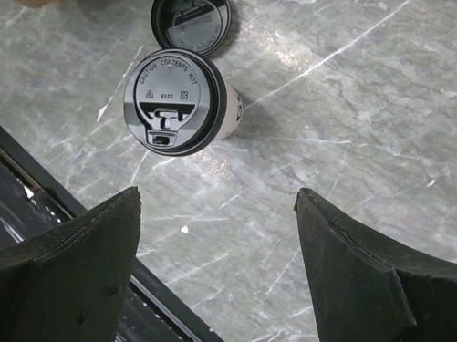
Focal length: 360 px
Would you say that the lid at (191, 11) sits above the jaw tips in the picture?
yes
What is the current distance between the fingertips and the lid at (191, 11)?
around 30.4 cm
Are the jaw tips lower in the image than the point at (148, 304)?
no
